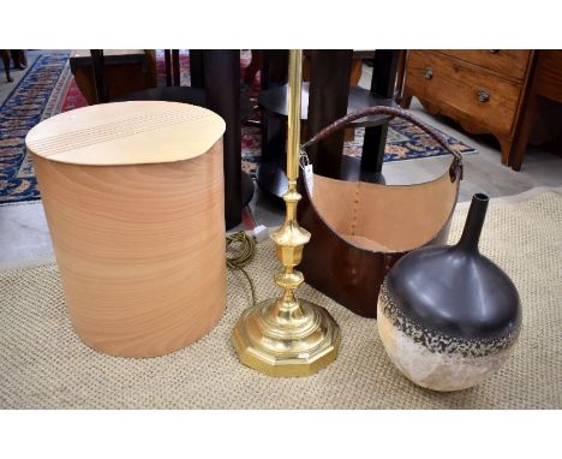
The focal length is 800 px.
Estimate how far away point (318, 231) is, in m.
1.81
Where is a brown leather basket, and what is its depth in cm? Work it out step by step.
Pixel: (370, 222)
Endpoints: (315, 287), (444, 138)
Size in the image = sqrt((444 - 315)^2 + (287 - 138)^2) = 197 px
Real size ≈ 47.3 cm
Depth = focal length * real size / size in the image = 800 * 47.3 / 197 = 192.1 cm
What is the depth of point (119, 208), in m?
1.52
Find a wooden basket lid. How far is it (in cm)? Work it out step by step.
Pixel: (126, 135)
Endpoints: (25, 139), (225, 127)
Size in the image = sqrt((225 - 25)^2 + (139 - 127)^2) = 200 px
Real size ≈ 40.5 cm
Depth = focal length * real size / size in the image = 800 * 40.5 / 200 = 162.0 cm
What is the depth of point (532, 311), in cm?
187.6
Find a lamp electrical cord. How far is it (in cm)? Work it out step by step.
Pixel: (241, 255)
Endpoints: (237, 232), (252, 303)
Size in the image = sqrt((252 - 237)^2 + (303 - 232)^2) = 73 px
Real size ≈ 18.8 cm
Depth = focal length * real size / size in the image = 800 * 18.8 / 73 = 206.0 cm
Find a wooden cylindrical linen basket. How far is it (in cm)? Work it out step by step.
Pixel: (135, 221)
Endpoints: (118, 103), (156, 353)
Size in the image = sqrt((156 - 118)^2 + (353 - 103)^2) = 253 px
Real size ≈ 50.6 cm
Depth = focal length * real size / size in the image = 800 * 50.6 / 253 = 160.0 cm
